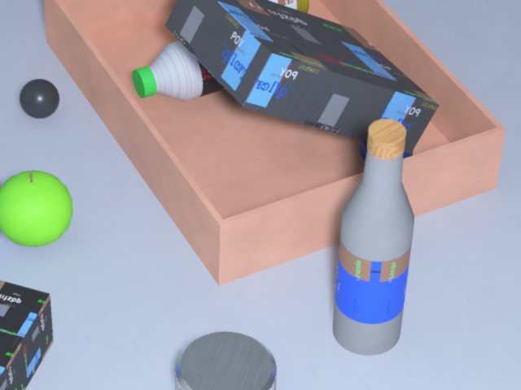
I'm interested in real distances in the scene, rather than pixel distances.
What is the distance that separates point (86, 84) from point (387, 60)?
0.302 m

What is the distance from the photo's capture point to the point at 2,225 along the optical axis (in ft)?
5.153

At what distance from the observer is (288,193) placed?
166.0 centimetres

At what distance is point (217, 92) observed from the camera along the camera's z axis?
5.807 ft

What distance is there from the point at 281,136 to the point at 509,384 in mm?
372

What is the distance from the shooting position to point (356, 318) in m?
1.485

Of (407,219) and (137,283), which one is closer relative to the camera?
(407,219)

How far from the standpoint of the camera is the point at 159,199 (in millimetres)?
1648

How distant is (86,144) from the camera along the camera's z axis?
1709 mm

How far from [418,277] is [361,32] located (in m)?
0.345

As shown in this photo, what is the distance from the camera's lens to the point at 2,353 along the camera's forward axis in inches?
55.87

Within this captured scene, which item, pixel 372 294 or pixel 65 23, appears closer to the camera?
pixel 372 294

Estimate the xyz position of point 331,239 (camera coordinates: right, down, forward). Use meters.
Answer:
(0.066, 0.041, 1.606)

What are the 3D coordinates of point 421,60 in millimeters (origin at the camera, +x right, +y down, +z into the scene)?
(159, -134, 1725)

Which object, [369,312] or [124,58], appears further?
[124,58]

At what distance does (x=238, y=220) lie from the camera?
1.527 meters

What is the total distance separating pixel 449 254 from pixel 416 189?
68mm
